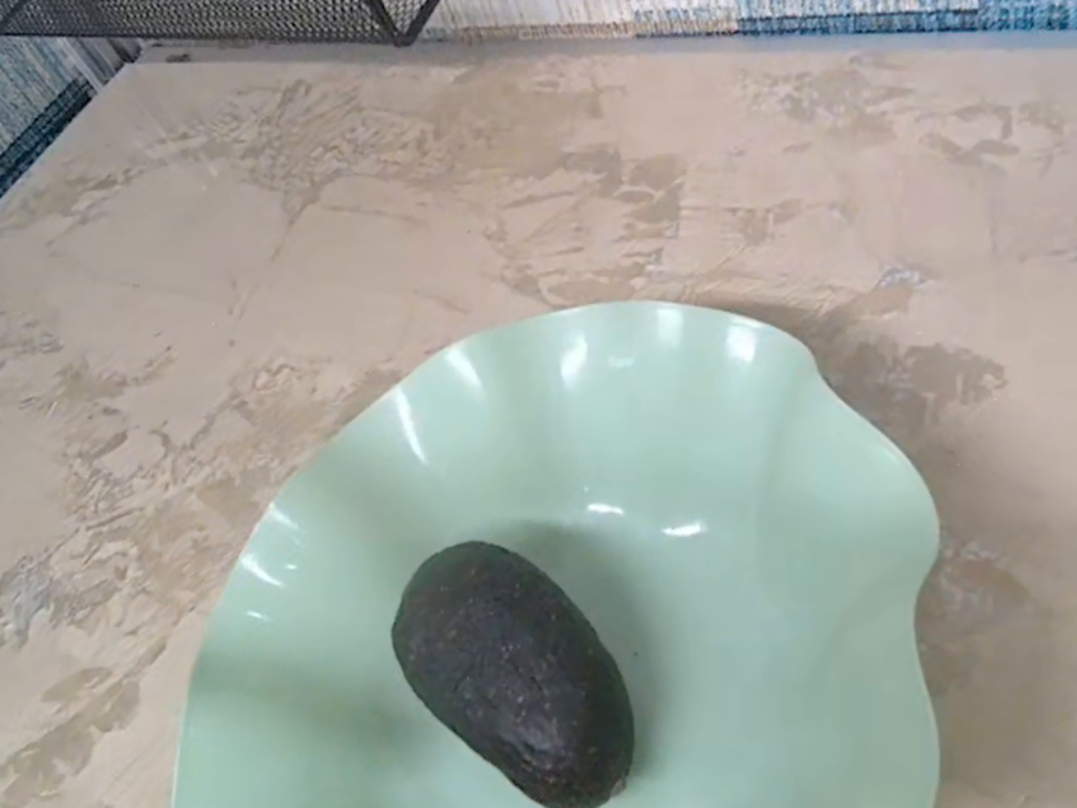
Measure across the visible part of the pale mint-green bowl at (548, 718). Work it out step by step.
Physical span ≈ 21.2 cm
Edge pixels: (185, 718), (932, 718)
Span in pixels = 932 - 185 = 747 px
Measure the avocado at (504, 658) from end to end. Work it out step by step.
Physical span ≈ 8.9 cm
Edge pixels: (417, 571), (625, 779)
Span in pixels = √((625 - 417)² + (779 - 571)²) = 294 px
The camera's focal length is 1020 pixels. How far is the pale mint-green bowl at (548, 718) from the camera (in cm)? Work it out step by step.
Distance = focal length × physical span / span in pixels = 1020 × 21.2 / 747 = 28.9 cm
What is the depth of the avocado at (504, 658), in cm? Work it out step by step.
Distance = focal length × physical span / span in pixels = 1020 × 8.9 / 294 = 30.9 cm
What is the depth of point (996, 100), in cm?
46.3
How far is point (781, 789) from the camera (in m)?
0.29
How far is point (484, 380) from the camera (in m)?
0.36
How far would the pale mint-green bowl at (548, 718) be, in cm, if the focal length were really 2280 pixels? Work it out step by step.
Distance = focal length × physical span / span in pixels = 2280 × 21.2 / 747 = 64.7 cm
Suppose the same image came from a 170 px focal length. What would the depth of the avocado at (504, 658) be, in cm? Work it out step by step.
Distance = focal length × physical span / span in pixels = 170 × 8.9 / 294 = 5.1 cm
